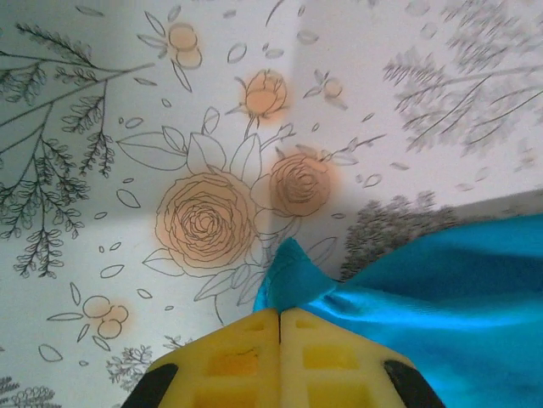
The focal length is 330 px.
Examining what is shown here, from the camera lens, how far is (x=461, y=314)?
0.477 feet

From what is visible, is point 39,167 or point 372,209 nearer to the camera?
point 39,167

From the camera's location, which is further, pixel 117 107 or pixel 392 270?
pixel 392 270

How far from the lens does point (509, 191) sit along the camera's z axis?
0.165m

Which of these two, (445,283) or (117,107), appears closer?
(117,107)

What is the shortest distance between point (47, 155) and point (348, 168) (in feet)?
0.384

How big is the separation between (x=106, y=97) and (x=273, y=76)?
65mm

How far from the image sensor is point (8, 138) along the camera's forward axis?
115 millimetres

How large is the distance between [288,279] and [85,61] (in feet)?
0.358

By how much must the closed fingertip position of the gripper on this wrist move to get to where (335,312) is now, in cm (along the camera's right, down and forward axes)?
(2.2, 0.8, 3.5)

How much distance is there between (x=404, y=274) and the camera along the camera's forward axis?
0.147 meters

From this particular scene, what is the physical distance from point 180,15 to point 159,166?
2.30 inches

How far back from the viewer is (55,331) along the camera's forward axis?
121mm

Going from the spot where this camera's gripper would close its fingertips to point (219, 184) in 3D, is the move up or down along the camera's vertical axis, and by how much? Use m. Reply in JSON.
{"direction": "up", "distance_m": 0.043}

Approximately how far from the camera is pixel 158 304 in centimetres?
12.9

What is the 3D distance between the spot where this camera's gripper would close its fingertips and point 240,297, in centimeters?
4.5

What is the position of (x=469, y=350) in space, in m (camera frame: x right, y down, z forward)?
(0.093, 0.069, 0.156)

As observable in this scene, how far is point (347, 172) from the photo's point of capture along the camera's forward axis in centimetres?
14.4

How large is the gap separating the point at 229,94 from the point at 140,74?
0.034m

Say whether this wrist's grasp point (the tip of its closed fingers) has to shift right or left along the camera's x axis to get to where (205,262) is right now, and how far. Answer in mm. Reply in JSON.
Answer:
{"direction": "left", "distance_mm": 29}

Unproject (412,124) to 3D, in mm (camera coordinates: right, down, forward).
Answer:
(63, -37, 151)

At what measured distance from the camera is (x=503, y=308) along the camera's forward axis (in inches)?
5.94

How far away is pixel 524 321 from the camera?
0.514 ft

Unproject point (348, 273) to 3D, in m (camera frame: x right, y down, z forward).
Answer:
(0.033, 0.030, 0.146)

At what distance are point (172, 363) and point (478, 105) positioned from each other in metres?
0.171
